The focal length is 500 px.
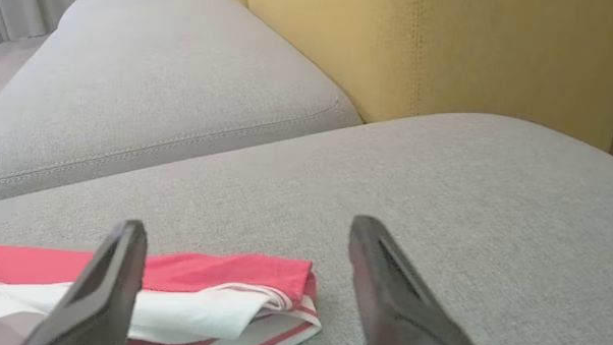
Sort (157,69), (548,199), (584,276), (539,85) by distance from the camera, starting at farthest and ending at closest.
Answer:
(157,69), (539,85), (548,199), (584,276)

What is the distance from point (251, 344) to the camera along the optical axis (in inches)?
8.95

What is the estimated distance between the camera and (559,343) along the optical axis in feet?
0.79

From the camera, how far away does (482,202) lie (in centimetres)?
34.7

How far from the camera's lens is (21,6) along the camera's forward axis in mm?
3248

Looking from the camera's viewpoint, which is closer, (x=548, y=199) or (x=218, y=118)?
(x=548, y=199)

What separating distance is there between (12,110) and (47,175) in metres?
0.19

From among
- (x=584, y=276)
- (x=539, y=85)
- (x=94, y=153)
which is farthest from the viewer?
(x=539, y=85)

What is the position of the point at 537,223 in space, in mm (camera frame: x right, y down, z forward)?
(140, 32, 324)

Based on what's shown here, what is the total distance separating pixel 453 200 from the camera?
0.35m

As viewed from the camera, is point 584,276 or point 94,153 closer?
point 584,276

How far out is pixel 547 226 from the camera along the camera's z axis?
320 mm

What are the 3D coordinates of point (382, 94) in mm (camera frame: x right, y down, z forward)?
(95, -100, 662)

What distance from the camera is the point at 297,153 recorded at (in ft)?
1.45

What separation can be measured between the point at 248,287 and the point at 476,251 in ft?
0.46

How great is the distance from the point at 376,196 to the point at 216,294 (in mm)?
170

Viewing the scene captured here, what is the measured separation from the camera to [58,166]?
0.56 metres

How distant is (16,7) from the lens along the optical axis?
3.24 meters

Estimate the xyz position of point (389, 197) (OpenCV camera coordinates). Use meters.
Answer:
(0.056, 0.018, 0.355)

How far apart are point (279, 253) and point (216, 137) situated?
1.068ft

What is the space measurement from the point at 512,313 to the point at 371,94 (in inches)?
18.00

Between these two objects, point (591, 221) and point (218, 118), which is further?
point (218, 118)

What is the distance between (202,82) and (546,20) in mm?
420
